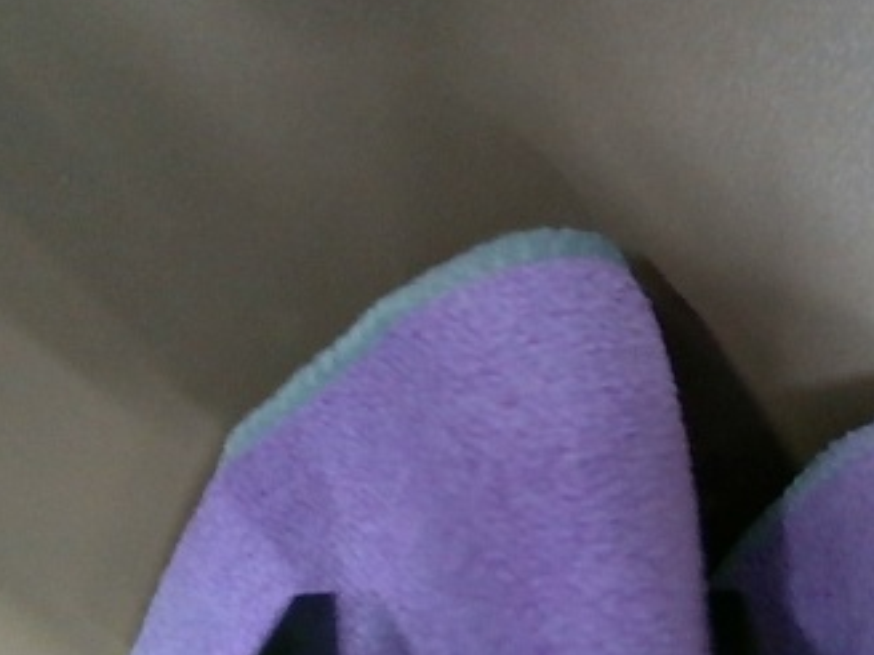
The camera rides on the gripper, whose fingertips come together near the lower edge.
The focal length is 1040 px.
1. teleop check: sideways distance from claw to the towel at (470, 469)?
Left 0.2 inches.
2. According to the camera on the gripper, do we move up or down to point at the towel at (470, 469)?
Up.
3. Give me the range from the camera to the towel at (470, 469).
5.5 inches.
